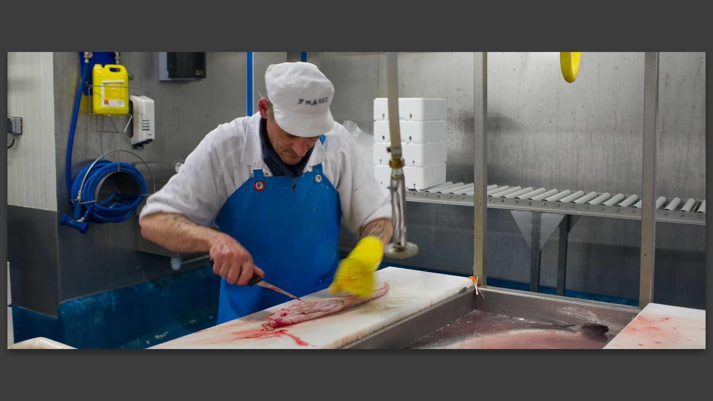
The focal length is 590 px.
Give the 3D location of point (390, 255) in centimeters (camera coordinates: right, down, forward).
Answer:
(9, 15, 160)

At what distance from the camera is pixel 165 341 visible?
166 inches

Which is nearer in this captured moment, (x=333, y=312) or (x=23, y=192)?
(x=333, y=312)

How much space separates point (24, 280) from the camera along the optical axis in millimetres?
3023

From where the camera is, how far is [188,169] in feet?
6.58

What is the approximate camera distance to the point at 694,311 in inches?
79.7

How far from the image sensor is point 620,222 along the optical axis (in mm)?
4434

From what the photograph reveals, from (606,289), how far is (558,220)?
1.03 metres

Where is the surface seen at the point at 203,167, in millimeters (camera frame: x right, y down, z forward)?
(-518, -111, 2014)

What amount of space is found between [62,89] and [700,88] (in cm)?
409

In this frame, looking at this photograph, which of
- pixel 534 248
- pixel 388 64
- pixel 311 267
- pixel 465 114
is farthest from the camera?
pixel 465 114

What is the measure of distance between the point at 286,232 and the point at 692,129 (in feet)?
10.9

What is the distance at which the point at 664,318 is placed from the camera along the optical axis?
195 cm

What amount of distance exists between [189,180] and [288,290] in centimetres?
56

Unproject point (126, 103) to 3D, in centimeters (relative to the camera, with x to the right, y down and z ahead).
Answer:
(-137, -58, 353)

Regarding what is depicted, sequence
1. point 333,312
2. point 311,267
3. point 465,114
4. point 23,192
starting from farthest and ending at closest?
point 465,114 → point 23,192 → point 311,267 → point 333,312

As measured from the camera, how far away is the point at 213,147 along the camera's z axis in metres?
2.03

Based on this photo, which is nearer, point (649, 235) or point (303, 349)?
point (303, 349)

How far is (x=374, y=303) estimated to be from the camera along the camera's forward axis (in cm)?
201

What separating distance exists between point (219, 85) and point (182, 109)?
12.0 inches

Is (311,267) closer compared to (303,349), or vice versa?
(303,349)

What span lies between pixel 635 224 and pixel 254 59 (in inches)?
120

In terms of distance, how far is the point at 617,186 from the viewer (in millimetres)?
4457
